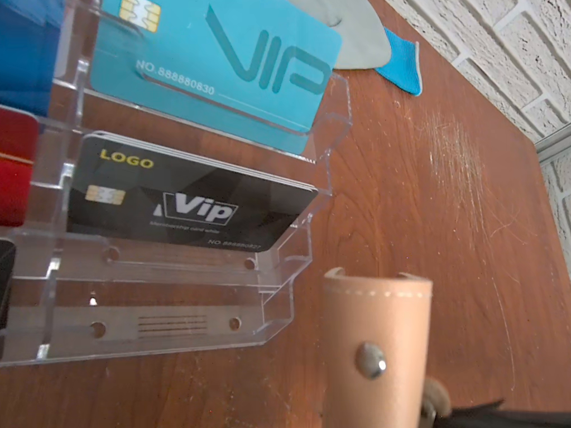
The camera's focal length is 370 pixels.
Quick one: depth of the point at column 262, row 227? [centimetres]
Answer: 19.6cm.
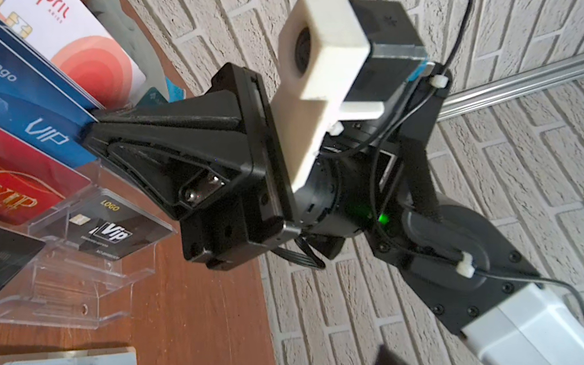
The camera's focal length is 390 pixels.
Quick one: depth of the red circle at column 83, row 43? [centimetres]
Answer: 16.7cm.
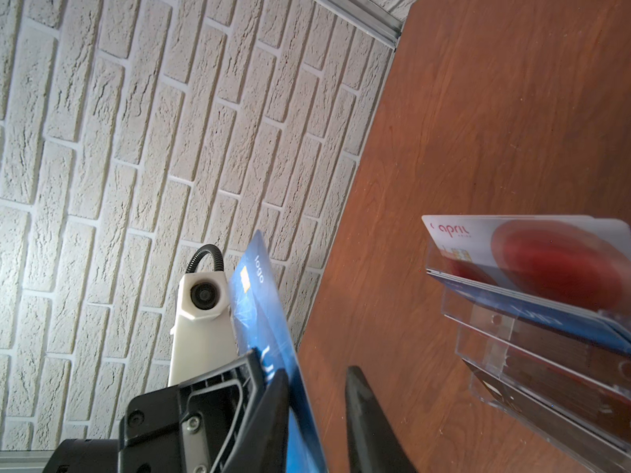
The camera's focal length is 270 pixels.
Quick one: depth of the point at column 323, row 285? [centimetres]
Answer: 55.2cm.
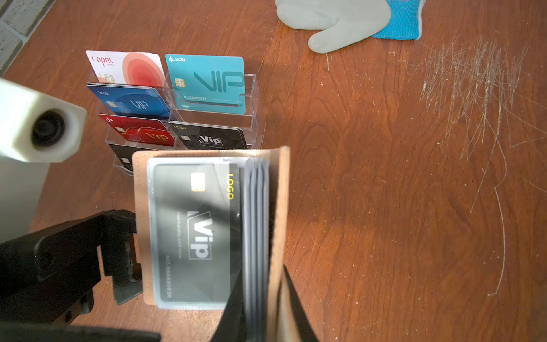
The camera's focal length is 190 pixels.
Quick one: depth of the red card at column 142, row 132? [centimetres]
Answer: 25.3cm.
